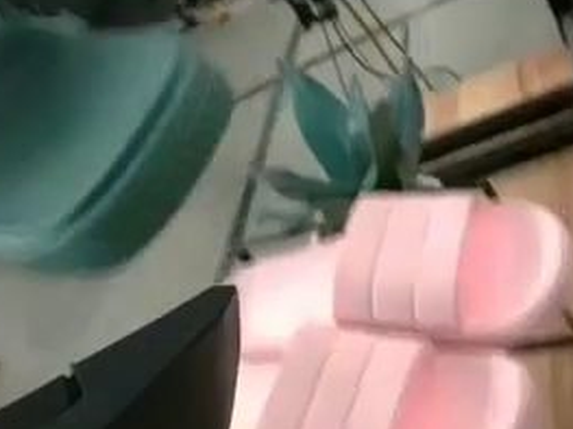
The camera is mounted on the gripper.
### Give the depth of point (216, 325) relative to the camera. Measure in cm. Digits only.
9.3

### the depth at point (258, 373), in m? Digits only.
0.499

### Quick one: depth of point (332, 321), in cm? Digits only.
47.8

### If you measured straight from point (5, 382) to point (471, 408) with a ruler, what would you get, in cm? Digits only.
276.0

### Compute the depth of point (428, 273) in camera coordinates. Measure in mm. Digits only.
452

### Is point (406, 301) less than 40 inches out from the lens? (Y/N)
Y

